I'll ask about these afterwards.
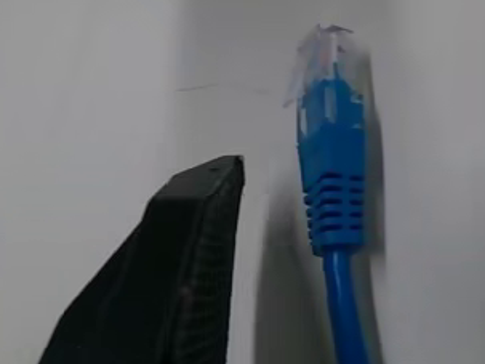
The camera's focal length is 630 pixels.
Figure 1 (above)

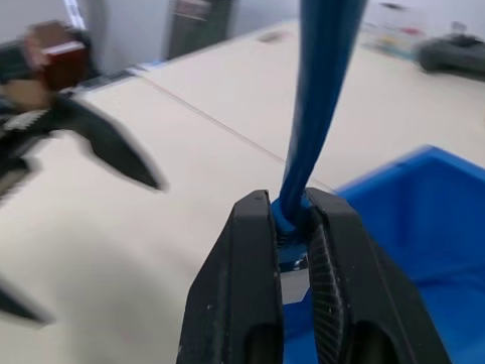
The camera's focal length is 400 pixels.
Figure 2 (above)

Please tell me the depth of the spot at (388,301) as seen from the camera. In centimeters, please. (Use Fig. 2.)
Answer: The depth is 6.3 cm.
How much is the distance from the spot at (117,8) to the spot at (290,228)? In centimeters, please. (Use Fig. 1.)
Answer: About 7.2 cm apart.
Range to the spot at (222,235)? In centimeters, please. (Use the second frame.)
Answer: 7.6 cm, roughly.
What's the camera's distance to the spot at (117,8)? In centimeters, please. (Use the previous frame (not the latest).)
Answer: The camera is 15.3 cm from the spot at (117,8).
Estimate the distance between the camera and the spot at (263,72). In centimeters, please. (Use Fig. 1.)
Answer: Its depth is about 13.2 cm.
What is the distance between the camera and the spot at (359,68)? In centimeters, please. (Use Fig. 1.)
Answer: Maybe 12.5 cm.
